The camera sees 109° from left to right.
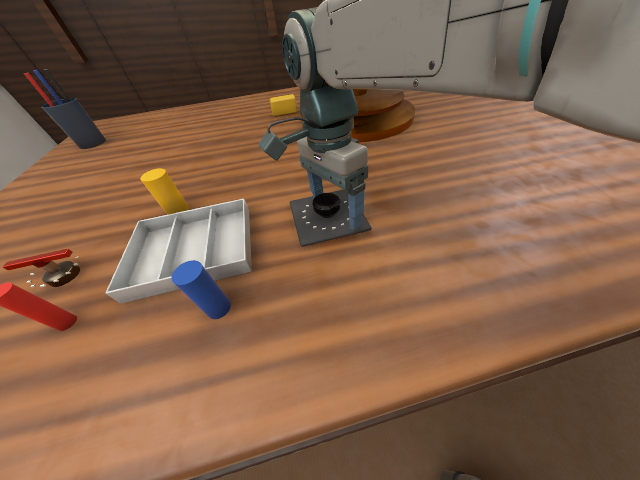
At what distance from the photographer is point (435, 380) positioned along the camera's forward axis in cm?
24.8

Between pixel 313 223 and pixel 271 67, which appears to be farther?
pixel 271 67

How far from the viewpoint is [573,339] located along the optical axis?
0.26 metres

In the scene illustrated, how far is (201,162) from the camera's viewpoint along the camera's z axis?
2.098 feet

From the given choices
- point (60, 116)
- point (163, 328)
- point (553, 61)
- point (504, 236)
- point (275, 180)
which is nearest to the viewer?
point (553, 61)

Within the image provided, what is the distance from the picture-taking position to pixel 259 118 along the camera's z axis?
83.6 cm

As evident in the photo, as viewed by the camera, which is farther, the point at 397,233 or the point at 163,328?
the point at 397,233

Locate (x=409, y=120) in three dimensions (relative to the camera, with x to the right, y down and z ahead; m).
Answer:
(0.258, -0.345, 0.660)

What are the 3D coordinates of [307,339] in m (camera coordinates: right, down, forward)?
(-0.016, 0.126, 0.289)

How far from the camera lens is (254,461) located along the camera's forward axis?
23.7 cm

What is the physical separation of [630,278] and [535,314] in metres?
0.15

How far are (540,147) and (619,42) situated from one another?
66.1cm

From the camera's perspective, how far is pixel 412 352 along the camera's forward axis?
26.8cm

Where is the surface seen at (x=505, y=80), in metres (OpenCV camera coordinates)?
(0.083, -0.072, 0.103)

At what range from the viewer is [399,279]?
33.6cm

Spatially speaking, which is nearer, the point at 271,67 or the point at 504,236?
the point at 504,236

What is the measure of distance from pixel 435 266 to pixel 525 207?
231 mm

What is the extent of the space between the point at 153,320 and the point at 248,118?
0.77 meters

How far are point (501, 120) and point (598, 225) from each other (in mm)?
437

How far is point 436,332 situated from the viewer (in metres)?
0.28

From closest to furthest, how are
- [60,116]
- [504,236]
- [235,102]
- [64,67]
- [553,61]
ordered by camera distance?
[553,61] < [504,236] < [60,116] < [235,102] < [64,67]

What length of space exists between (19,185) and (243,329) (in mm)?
853

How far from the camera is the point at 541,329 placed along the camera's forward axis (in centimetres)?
27.3
